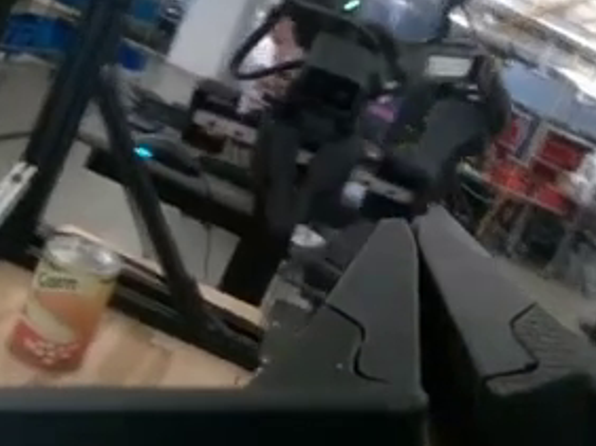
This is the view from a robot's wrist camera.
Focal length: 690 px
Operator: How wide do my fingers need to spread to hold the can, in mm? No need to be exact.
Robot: 64 mm
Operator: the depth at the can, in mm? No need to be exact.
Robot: 584 mm
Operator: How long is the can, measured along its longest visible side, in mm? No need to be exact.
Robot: 113 mm
